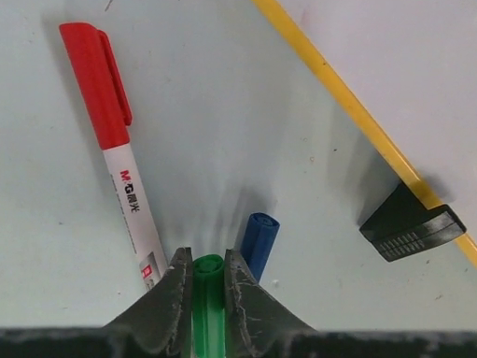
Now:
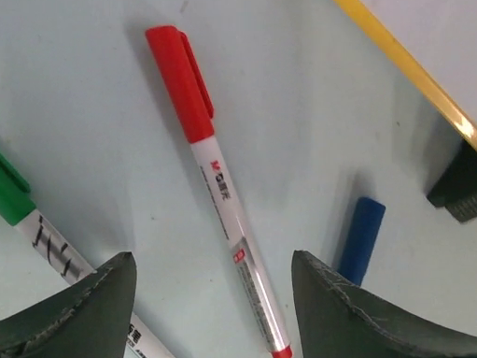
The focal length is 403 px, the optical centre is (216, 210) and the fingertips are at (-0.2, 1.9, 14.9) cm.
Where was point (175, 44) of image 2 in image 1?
[90, 43]
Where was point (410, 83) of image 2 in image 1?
[344, 112]
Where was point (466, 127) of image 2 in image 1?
[398, 162]
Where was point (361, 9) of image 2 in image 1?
[293, 28]
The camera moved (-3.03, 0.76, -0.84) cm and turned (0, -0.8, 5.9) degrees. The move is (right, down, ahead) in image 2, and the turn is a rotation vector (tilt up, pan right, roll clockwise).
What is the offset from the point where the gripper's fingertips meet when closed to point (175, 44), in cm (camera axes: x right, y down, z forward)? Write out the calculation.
Match in image 1: (90, 43)
Lens distortion: small
Without the rotation = (90, 43) rotated by (0, 0.8, -5.9) degrees = (80, 57)
Disparity in x = 80 − 175 = -95 px
Pixels from centre = 80 − 216 = -136 px
Depth = (focal length × move right − pixels from centre × move ahead) ÷ disparity = (403 × (-3.03) − (-136) × (-0.84)) ÷ (-95) = (-1221.09 − 114.24) ÷ (-95) = -1335.33 ÷ (-95) = 14.1 cm
Right of the camera = (x − centre x) × depth ÷ focal length = (175 − 216) × 14.1 ÷ 403 = -1.4 cm
Down from the camera = (y − centre y) × depth ÷ focal length = (44 − 210) × 14.1 ÷ 403 = -5.8 cm
Offset = (right, down, depth) − fingertips = (-1.4, -5.8, 14.1) − (-0.2, 1.9, 14.9) = (-1.2, -7.7, -0.8) cm
If I closed now, would that point be between the fingertips? no
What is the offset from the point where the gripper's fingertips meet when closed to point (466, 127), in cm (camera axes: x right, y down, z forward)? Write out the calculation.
Match in image 1: (398, 162)
Lens distortion: small
Without the rotation = (398, 162) rotated by (0, 0.8, -5.9) degrees = (399, 143)
Disparity in x = 399 − 466 = -67 px
Pixels from centre = 399 − 216 = 183 px
Depth = (focal length × move right − pixels from centre × move ahead) ÷ disparity = (403 × (-3.03) − 183 × (-0.84)) ÷ (-67) = (-1221.09 − (-153.72)) ÷ (-67) = -1067.37 ÷ (-67) = 15.9 cm
Right of the camera = (x − centre x) × depth ÷ focal length = (466 − 216) × 15.9 ÷ 403 = 9.9 cm
Down from the camera = (y − centre y) × depth ÷ focal length = (127 − 210) × 15.9 ÷ 403 = -3.3 cm
Offset = (right, down, depth) − fingertips = (9.9, -3.3, 15.9) − (-0.2, 1.9, 14.9) = (10.1, -5.2, 1.0) cm
If I closed now, would that point be between the fingertips? no
